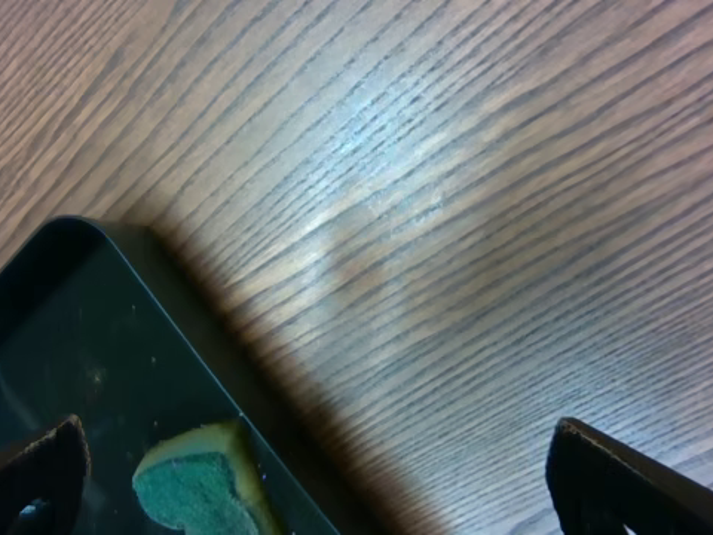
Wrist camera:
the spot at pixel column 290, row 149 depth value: 20.9 cm
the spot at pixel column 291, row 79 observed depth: 20.4 cm
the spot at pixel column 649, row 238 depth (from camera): 19.5 cm
